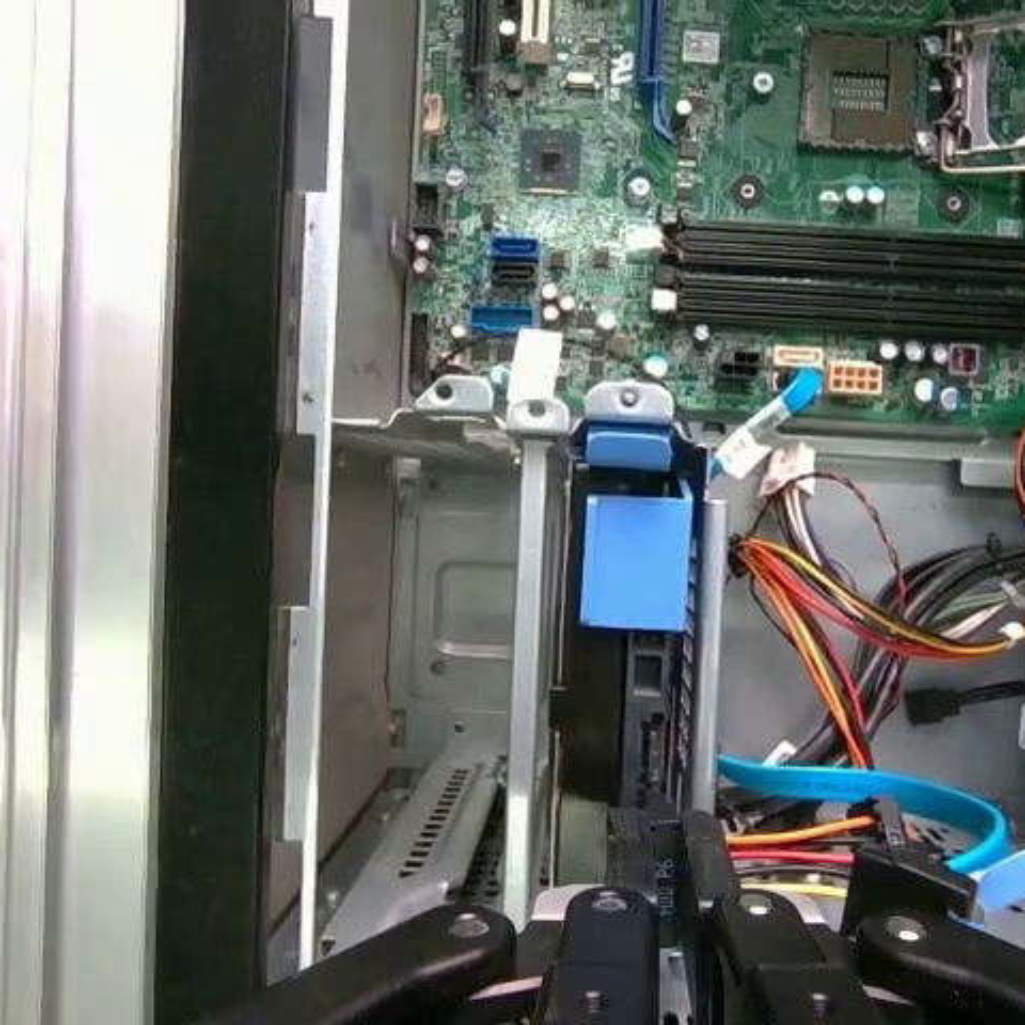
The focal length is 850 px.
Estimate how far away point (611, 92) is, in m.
0.303
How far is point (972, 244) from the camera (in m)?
0.300
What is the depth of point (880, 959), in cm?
10.0
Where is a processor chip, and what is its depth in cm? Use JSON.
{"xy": [857, 75], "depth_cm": 30.3}
